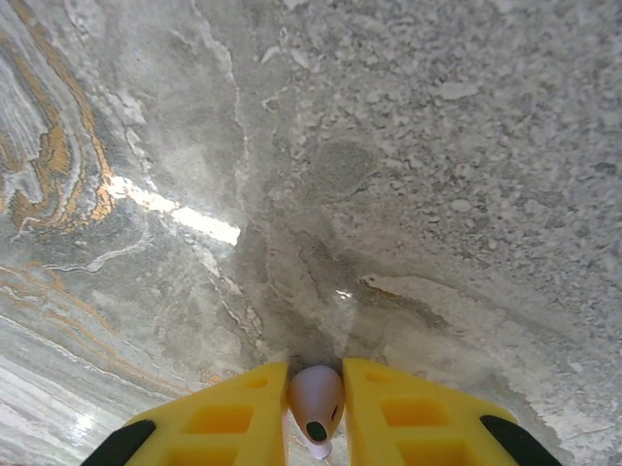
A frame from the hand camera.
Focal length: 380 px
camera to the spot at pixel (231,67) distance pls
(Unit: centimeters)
Approx. 6.4 centimeters.

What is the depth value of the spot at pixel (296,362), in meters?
Approx. 0.093 meters.

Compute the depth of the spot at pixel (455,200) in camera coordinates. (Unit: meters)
Approx. 0.070 meters.

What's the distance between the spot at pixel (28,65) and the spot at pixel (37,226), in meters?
Approx. 0.035 meters.

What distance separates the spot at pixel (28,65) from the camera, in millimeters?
Approx. 68 millimeters.

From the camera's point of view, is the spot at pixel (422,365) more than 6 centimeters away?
Yes.

